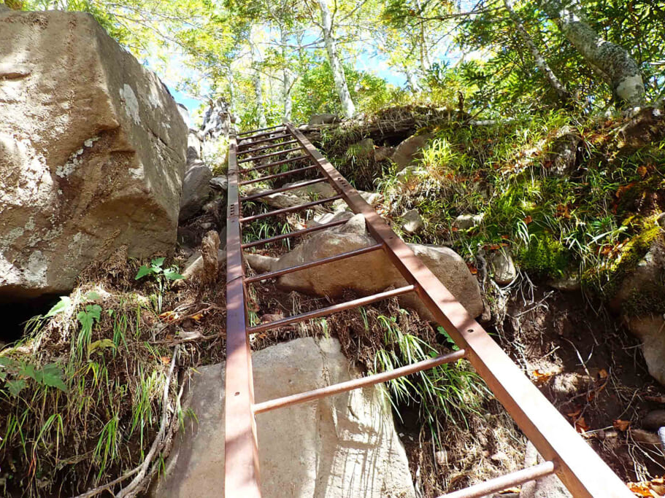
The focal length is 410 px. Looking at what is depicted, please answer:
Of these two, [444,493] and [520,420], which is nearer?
[520,420]

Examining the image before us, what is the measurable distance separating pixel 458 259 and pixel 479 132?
1.68 meters

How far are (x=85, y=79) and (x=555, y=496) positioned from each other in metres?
3.24

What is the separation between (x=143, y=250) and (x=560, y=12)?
4.23 metres

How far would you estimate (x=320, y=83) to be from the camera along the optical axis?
7.90 meters

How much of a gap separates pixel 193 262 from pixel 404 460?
1810 mm

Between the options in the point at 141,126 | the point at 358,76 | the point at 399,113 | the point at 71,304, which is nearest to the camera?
the point at 71,304

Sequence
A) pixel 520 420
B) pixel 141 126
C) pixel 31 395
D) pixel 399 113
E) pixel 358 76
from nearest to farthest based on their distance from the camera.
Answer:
1. pixel 520 420
2. pixel 31 395
3. pixel 141 126
4. pixel 399 113
5. pixel 358 76

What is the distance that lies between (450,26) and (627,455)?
9286 mm

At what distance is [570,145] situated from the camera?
10.4 ft

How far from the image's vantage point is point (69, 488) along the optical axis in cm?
175

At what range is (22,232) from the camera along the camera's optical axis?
212cm

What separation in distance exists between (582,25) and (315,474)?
4.35 m

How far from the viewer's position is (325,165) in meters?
3.25

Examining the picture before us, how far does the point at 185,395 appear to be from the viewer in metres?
2.03

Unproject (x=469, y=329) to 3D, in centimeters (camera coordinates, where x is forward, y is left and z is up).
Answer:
(138, -45, -27)

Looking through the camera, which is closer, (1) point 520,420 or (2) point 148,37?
(1) point 520,420

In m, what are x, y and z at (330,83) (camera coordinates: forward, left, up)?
(7.75, 0.05, 3.10)

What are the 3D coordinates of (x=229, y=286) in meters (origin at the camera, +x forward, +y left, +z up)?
(1.94, 0.49, -0.18)

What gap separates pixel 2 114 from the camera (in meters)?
2.14

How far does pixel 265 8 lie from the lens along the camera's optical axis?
702 centimetres

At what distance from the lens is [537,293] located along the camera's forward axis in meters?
2.69

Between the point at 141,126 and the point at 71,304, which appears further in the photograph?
the point at 141,126
